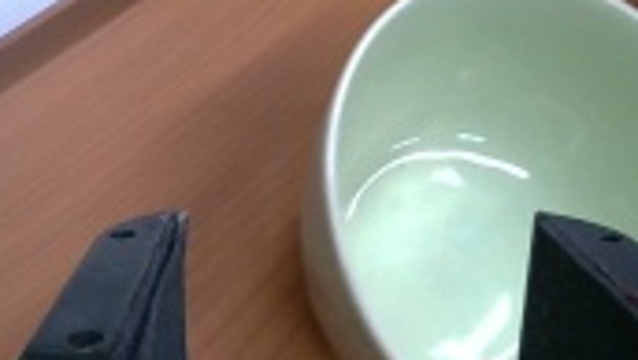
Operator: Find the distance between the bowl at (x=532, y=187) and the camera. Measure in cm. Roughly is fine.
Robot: 24
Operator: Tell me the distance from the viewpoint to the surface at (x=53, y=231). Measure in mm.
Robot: 202
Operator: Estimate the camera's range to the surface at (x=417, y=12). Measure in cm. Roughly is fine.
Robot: 19
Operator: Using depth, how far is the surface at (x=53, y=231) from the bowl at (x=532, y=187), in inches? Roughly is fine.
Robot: 5
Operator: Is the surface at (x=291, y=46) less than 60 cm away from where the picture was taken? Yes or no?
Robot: Yes
